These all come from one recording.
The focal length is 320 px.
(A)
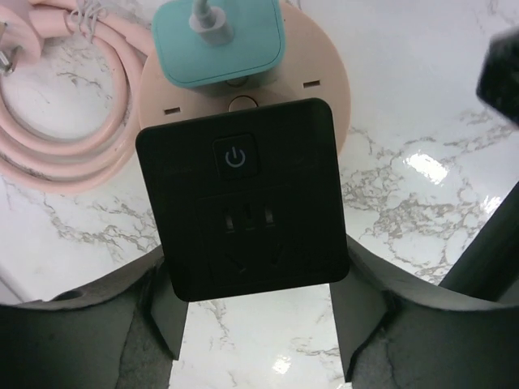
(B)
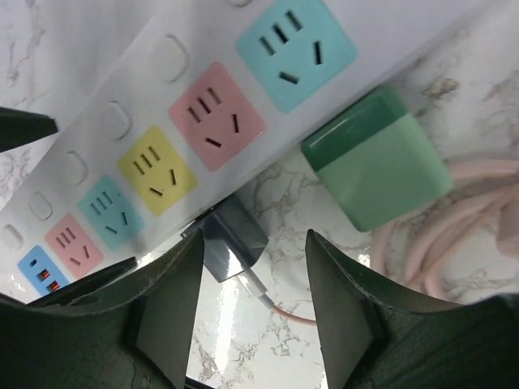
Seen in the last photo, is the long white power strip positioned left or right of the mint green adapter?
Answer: left
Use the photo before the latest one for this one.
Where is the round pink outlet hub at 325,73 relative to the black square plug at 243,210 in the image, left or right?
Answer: right
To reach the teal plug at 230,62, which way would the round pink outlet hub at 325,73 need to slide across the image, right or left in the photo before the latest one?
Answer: left
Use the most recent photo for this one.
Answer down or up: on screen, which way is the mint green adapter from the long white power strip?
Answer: down
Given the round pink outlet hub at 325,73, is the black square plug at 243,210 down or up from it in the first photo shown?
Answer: down
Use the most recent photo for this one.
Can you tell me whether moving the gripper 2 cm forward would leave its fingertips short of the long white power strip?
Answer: Yes.
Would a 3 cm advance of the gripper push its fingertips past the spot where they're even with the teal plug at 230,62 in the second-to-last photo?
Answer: Yes.
